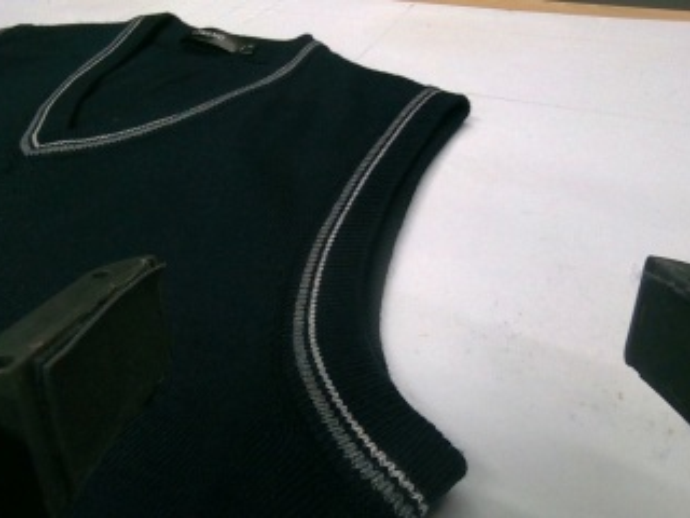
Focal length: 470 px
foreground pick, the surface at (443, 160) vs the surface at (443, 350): the surface at (443, 350)
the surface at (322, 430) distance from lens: 12.8 cm
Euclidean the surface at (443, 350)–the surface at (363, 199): 7.6 cm
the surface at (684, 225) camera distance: 18.2 cm
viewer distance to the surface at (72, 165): 23.5 cm
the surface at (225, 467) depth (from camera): 12.6 cm
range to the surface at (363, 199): 19.6 cm
